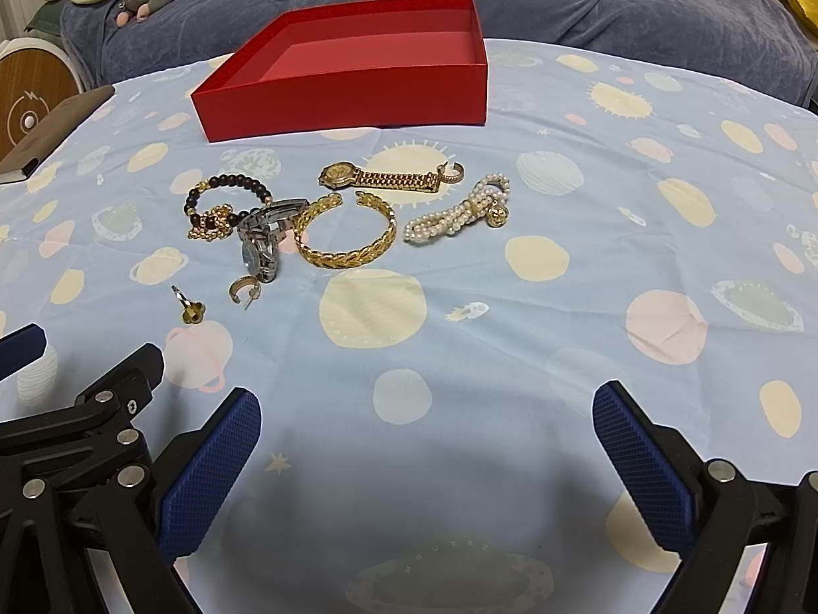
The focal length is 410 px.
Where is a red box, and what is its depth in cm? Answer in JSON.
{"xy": [324, 82], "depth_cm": 27.3}
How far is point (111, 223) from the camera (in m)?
0.253
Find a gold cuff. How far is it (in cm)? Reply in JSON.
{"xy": [361, 257], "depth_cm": 21.6}
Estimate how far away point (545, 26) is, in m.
0.739
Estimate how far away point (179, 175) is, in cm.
28.4
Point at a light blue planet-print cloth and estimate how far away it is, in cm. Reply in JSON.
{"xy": [428, 523], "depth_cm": 13.2}
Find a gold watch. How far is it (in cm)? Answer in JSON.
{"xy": [339, 175], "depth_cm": 25.7}
